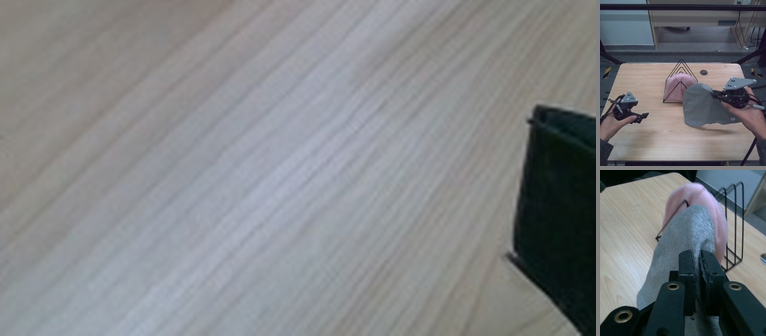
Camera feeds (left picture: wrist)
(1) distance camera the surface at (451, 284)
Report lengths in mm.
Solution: 220 mm, roughly.
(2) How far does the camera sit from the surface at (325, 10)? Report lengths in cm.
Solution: 25.1 cm.
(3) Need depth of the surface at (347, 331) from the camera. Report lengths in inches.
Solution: Its depth is about 8.3 in.
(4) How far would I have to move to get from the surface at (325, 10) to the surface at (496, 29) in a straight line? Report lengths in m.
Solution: Approximately 0.061 m.
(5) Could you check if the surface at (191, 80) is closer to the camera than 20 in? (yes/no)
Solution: Yes.
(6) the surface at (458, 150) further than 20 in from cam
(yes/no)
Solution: No.
